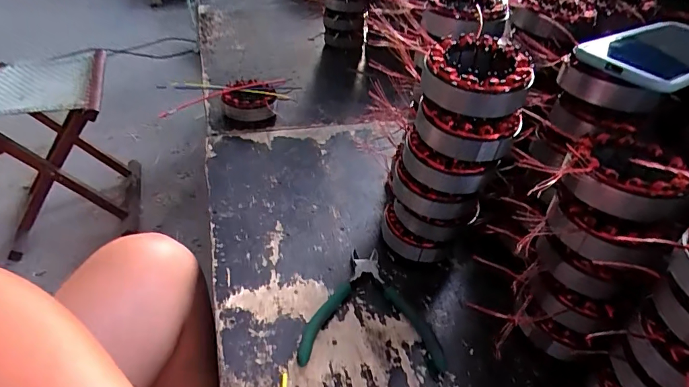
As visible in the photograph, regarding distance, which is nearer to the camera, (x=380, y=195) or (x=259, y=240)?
(x=259, y=240)

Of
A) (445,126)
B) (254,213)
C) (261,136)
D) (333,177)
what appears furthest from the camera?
(261,136)

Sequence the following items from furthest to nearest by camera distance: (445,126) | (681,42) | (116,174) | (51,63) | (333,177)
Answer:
(116,174), (51,63), (333,177), (681,42), (445,126)

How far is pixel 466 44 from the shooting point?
374 mm

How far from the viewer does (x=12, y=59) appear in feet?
3.96

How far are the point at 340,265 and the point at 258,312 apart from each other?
105 mm

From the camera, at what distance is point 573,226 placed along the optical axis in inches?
12.83

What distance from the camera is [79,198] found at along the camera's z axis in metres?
1.20

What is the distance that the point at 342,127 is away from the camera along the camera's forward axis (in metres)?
0.68

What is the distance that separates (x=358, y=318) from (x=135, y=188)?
1.23 metres

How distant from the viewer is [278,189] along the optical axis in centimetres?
55.8

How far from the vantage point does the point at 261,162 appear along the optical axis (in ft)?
1.98

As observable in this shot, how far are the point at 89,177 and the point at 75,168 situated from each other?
1.79 inches

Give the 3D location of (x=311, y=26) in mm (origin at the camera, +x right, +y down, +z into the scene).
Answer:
(-74, -372, 949)

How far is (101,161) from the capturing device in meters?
1.39

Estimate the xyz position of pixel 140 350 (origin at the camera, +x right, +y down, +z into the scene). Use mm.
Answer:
(-207, 160, 434)

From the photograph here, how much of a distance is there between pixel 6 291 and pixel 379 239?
0.34 meters

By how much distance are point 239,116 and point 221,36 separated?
478 mm

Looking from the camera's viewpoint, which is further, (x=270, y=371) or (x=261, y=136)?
(x=261, y=136)

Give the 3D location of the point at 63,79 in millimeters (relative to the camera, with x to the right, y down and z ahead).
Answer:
(-785, -319, 1192)

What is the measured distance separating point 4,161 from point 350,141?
138.0 cm

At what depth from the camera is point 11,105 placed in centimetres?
100.0
